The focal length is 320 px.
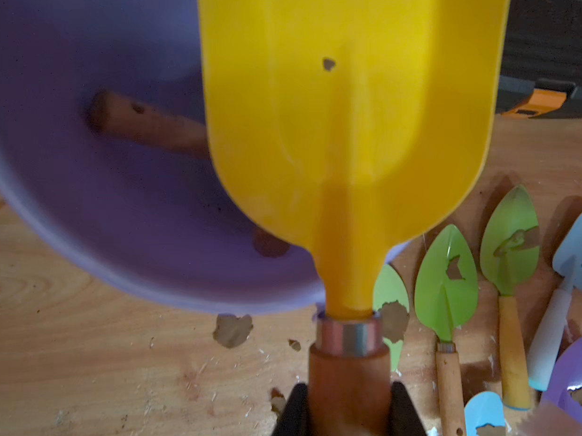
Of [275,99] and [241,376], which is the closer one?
[275,99]

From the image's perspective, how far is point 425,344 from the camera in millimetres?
308

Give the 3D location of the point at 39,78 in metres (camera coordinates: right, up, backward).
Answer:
(-0.113, 0.060, -0.168)

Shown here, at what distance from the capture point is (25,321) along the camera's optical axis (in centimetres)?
30.3

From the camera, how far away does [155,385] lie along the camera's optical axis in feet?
0.99

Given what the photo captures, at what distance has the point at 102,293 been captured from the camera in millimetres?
305

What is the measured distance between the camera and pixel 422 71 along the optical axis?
86 millimetres

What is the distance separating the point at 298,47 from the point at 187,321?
27.0cm

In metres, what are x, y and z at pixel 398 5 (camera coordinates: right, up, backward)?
(0.030, 0.054, -0.082)

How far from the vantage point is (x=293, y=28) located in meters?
0.09

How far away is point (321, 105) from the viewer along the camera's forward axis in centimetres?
9.1

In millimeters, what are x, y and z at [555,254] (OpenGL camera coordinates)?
(292, -37, -303)

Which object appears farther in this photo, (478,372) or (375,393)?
(478,372)

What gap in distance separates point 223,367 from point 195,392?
3.0cm

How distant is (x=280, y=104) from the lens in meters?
0.09

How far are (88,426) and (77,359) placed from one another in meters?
0.05

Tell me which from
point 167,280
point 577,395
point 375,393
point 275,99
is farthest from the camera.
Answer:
point 577,395

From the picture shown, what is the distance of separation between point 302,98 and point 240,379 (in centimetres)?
27.7

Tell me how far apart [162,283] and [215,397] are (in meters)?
0.21

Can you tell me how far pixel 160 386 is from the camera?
0.30 m

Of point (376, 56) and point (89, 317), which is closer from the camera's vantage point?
point (376, 56)

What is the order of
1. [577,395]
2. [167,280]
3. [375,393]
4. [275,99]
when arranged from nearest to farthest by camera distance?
1. [375,393]
2. [275,99]
3. [167,280]
4. [577,395]

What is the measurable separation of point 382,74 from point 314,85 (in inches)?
0.76
